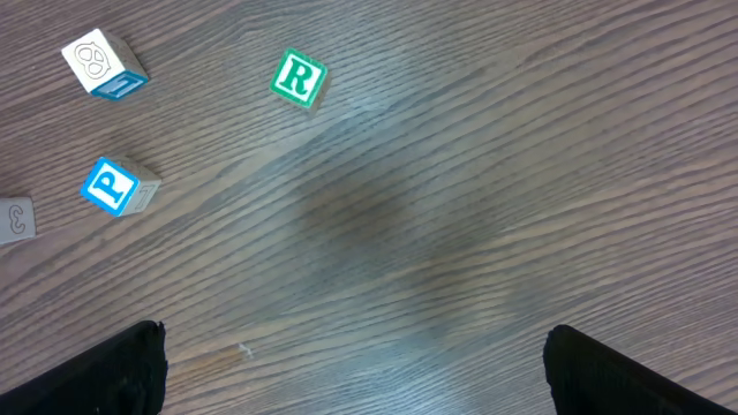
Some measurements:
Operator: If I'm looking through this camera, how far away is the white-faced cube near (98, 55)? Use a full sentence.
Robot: The distance from the camera to the white-faced cube near (98, 55) comes out to 23.2 cm.
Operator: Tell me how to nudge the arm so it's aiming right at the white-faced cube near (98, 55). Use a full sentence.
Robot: To line the gripper up with the white-faced cube near (98, 55), it should move 16.8 cm left and 6.0 cm up.
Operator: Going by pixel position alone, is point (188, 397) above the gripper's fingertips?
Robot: No.
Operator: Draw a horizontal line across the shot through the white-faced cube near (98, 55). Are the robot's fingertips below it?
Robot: Yes.
